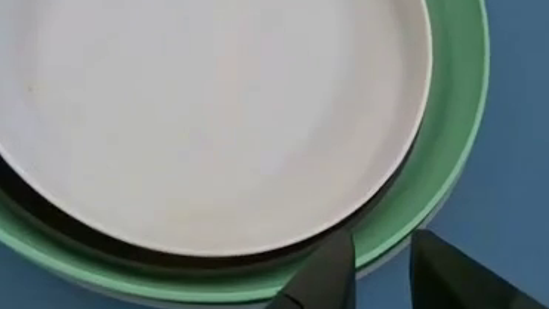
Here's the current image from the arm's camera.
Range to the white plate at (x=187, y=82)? Around 8.4 inches
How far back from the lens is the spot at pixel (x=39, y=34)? Around 8.0 inches
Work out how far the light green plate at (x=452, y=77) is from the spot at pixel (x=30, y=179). Around 7.2 inches
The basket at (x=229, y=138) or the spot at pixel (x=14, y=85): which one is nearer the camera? No basket visible
